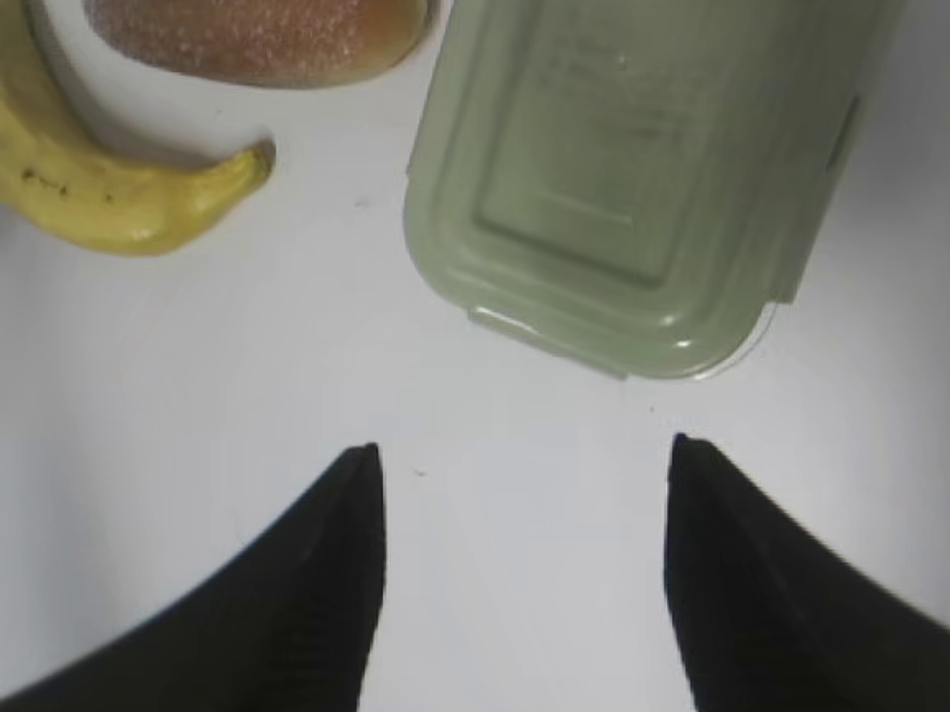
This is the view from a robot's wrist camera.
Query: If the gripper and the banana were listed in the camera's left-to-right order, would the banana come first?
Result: Yes
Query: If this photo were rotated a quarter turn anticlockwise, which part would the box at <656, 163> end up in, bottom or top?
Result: Top
